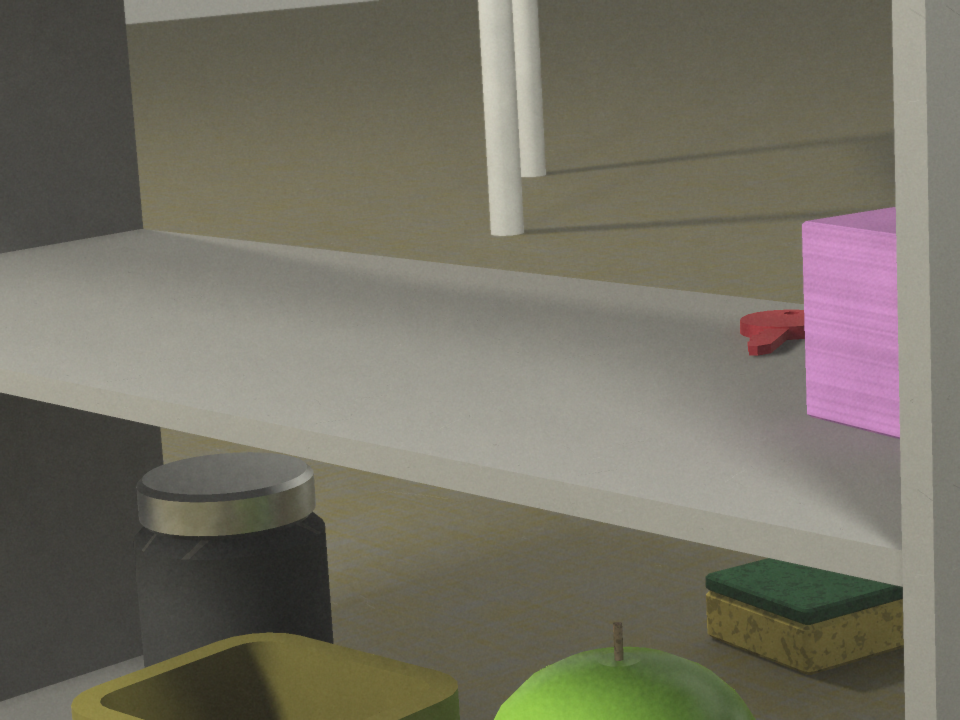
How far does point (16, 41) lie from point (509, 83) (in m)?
1.10

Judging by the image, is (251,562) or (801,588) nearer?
(251,562)

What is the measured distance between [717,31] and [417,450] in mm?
3787

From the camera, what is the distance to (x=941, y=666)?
40.6 centimetres

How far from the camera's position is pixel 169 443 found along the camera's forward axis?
1.25m

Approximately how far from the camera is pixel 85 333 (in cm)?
65.5

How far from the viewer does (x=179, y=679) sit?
0.67m

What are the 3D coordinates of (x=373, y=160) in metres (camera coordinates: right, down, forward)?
(-0.116, -0.218, 2.505)

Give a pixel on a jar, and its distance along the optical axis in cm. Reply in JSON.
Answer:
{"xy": [229, 552], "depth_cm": 72.0}

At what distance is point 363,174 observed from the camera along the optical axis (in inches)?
93.94

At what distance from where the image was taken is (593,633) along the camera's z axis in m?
0.90

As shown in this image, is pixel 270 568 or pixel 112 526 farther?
pixel 112 526

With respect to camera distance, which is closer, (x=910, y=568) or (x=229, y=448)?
(x=910, y=568)

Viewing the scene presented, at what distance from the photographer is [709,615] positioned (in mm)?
880

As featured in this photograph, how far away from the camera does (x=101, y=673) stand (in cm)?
86.2

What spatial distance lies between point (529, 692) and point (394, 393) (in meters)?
0.11

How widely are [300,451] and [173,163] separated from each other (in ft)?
6.87

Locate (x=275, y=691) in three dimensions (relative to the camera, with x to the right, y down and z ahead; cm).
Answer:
(-6.2, 10.0, 69.2)
